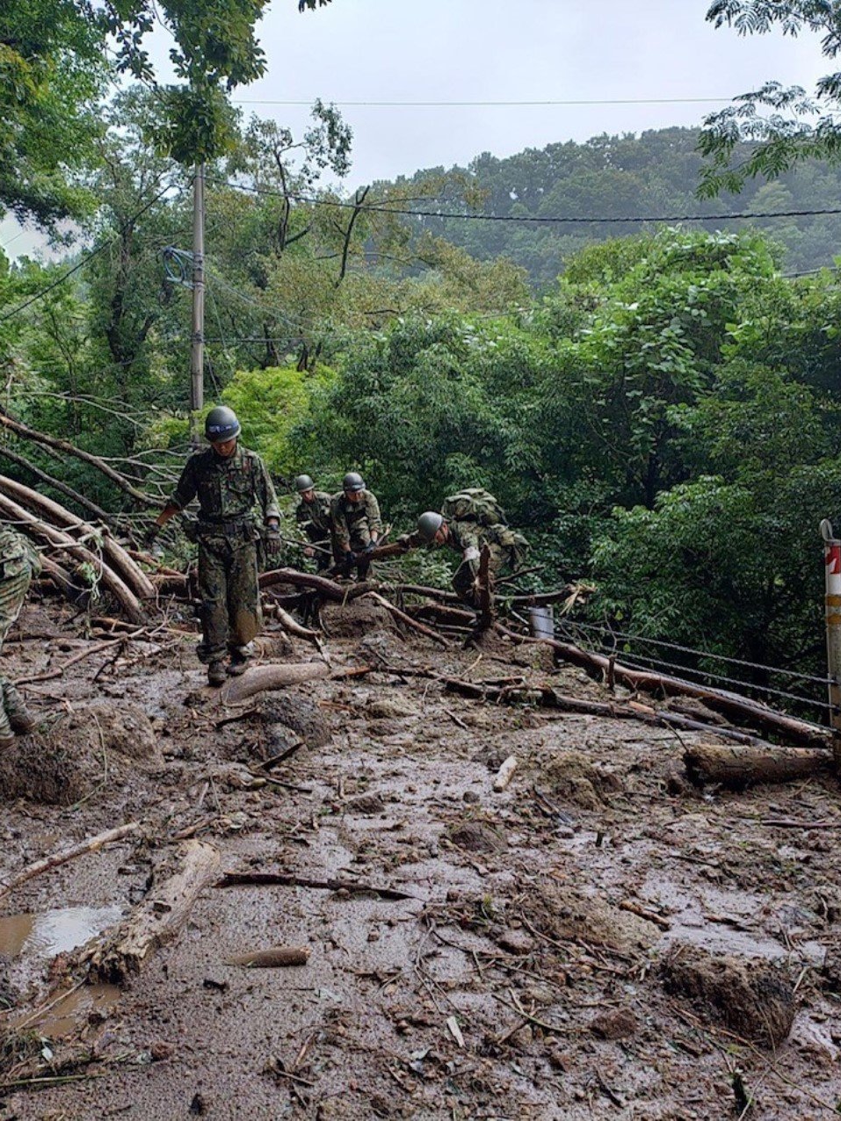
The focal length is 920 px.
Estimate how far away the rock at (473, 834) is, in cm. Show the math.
Edge pixels: (447, 834), (505, 839)
True size ~ 26.2 cm
Size in the image = sqrt((505 - 447)**2 + (839 - 834)**2) = 58 px
Depth = focal length * true size / size in the image = 920 * 26.2 / 58 = 415.6 cm
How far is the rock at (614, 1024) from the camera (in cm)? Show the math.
Edge pixels: (588, 1025), (639, 1024)
True size ~ 14.9 cm
Size in the image = sqrt((639 - 588)**2 + (1025 - 1024)**2) = 51 px
Depth = focal length * true size / size in the image = 920 * 14.9 / 51 = 268.8 cm
